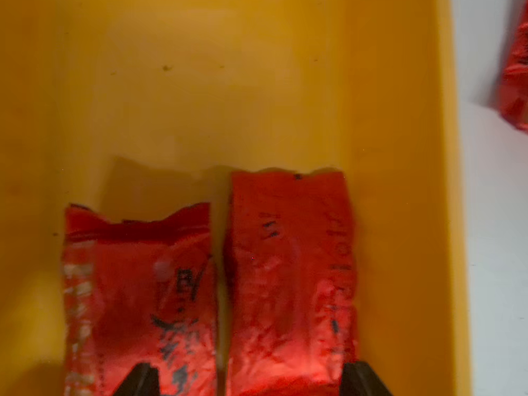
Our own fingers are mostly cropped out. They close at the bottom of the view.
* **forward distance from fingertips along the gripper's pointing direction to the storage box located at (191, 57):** 11.0 centimetres.
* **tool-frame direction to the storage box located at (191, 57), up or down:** Up.
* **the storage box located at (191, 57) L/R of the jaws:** Left.
